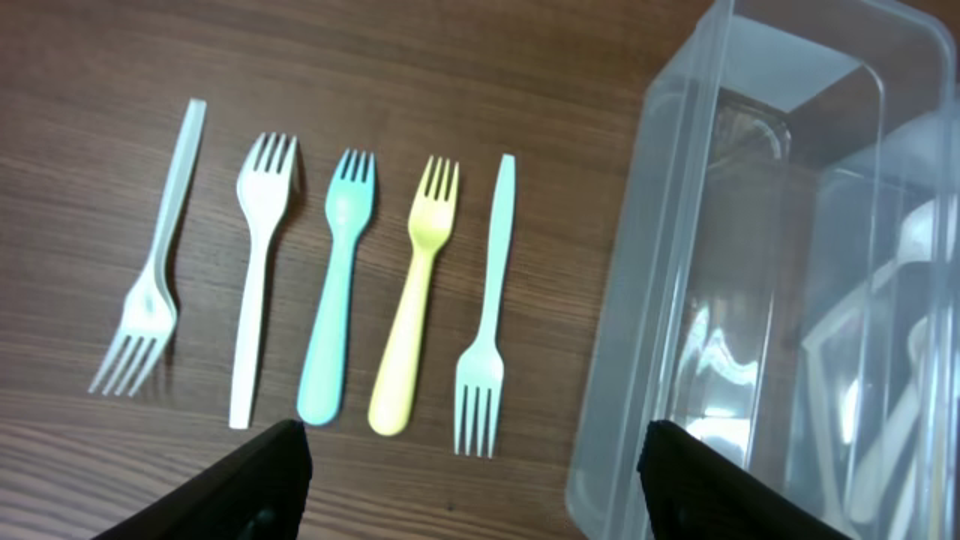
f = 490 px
Question: To move the pale white fork at x=147, y=320 closer to the middle of the picture, which way would it have to go, left or right?
Answer: Right.

Question: From the camera's view, can you rule out the pale white fork at x=147, y=320 being to the left of the yellow fork at x=435, y=201?
Answer: No.

Question: If pixels are streamed from the bottom row upward, does the yellow fork at x=435, y=201 arrive after the pale white fork at x=147, y=320?
Answer: Yes.

